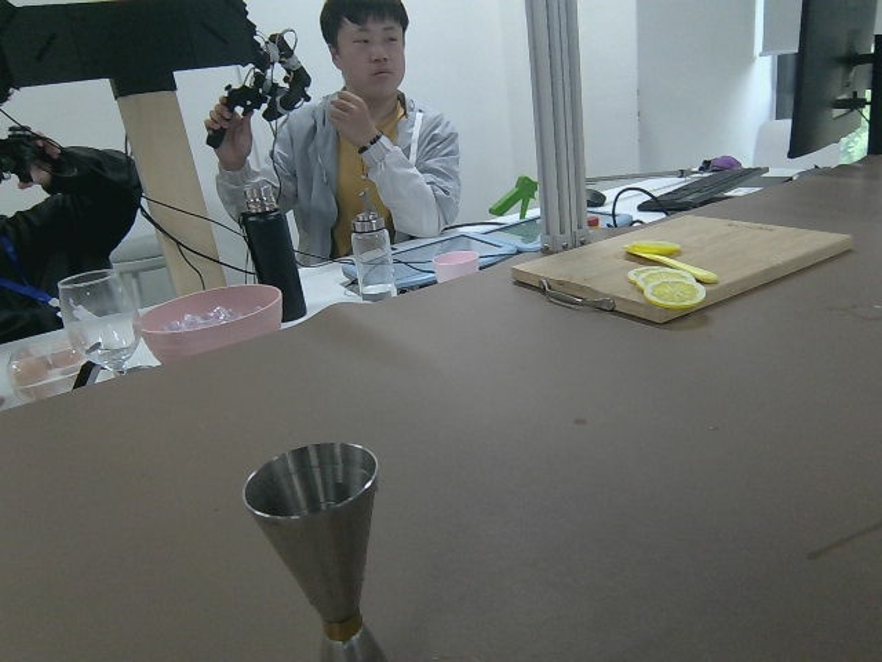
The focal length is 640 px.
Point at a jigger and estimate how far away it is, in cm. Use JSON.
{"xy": [310, 495], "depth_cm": 24.6}
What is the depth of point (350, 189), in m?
1.681
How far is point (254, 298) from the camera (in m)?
0.967
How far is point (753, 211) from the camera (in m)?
0.977
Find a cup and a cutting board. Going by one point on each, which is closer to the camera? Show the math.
Cup: at (458, 262), depth ~ 105.5 cm
Cutting board: at (749, 254), depth ~ 73.0 cm
Depths: 73.0 < 105.5
Closer: cutting board
